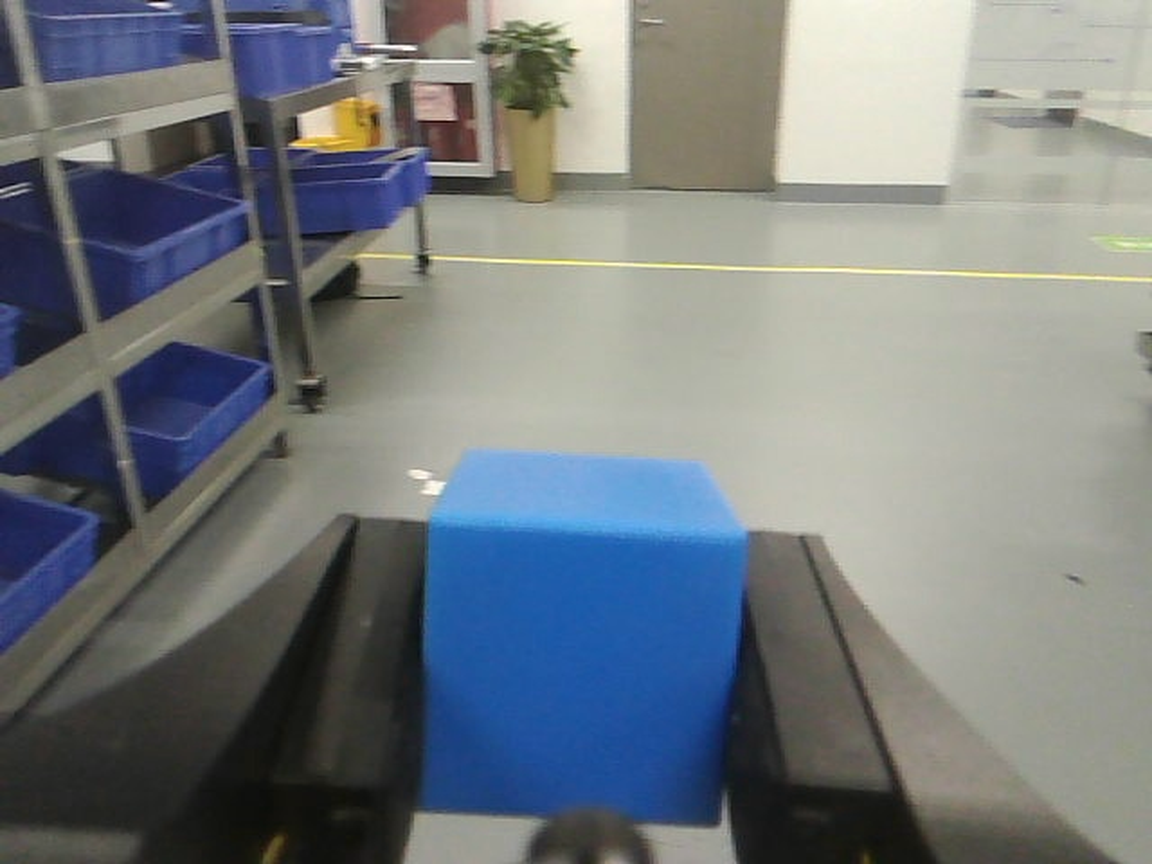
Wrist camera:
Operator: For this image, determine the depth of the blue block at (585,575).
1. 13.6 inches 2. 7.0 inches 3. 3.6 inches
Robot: 3.
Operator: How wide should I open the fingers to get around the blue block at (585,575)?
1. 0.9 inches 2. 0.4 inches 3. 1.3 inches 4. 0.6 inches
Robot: 3.
